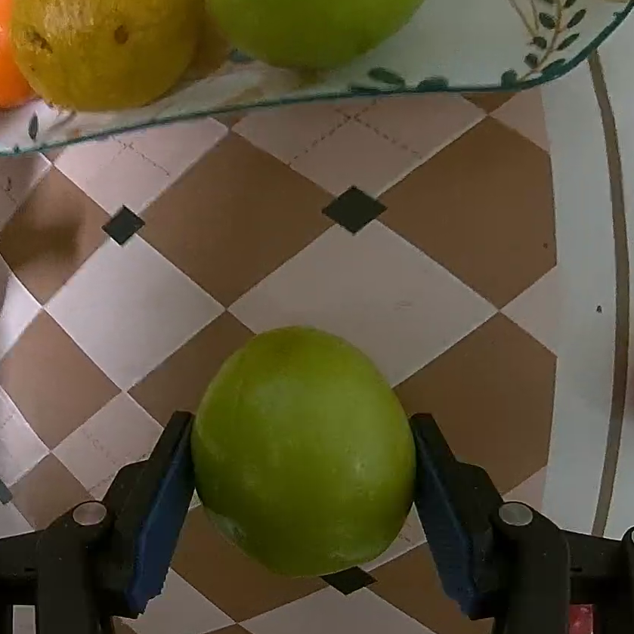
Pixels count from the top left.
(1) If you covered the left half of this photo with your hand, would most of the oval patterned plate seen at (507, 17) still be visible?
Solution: yes
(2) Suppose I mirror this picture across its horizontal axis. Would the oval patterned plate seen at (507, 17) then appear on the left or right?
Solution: right
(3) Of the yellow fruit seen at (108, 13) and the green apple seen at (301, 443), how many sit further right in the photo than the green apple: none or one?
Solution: none
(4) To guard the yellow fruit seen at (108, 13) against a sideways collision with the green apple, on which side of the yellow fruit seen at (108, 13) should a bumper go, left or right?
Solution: right
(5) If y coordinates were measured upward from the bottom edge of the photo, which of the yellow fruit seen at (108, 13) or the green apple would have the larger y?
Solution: the yellow fruit
